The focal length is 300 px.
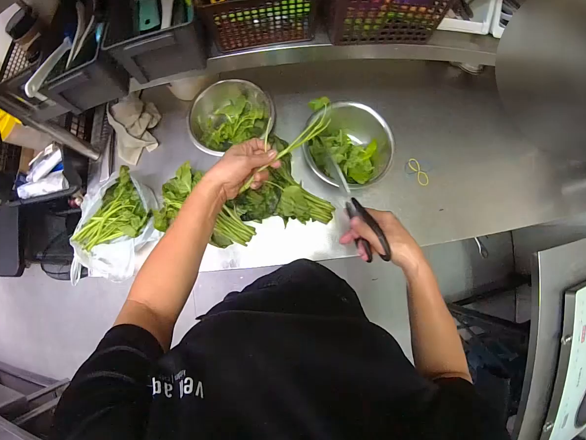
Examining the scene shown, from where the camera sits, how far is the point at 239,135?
66.2cm

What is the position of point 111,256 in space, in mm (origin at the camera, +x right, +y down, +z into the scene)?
(-412, 86, 595)

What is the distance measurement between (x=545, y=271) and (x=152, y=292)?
35.58 inches

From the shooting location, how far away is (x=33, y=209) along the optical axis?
0.89 m

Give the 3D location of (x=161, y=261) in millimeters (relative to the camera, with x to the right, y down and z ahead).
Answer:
(-175, 57, 376)

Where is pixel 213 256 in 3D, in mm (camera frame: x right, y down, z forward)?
(-254, 118, 937)

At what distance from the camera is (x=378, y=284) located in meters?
1.44

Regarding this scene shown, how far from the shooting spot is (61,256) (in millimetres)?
943

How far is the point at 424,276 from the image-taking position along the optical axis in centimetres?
41.3

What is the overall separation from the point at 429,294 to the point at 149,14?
2.023 feet

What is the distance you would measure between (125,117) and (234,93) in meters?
0.28

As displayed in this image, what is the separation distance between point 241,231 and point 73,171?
1.549 ft

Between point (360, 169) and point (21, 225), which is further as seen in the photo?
point (21, 225)

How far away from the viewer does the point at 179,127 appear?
2.206 ft

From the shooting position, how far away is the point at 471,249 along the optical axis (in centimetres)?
138.1

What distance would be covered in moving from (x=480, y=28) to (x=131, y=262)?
0.85m

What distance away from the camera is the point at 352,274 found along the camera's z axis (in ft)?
5.20

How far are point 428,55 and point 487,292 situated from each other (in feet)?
4.67

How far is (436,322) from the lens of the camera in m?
0.40
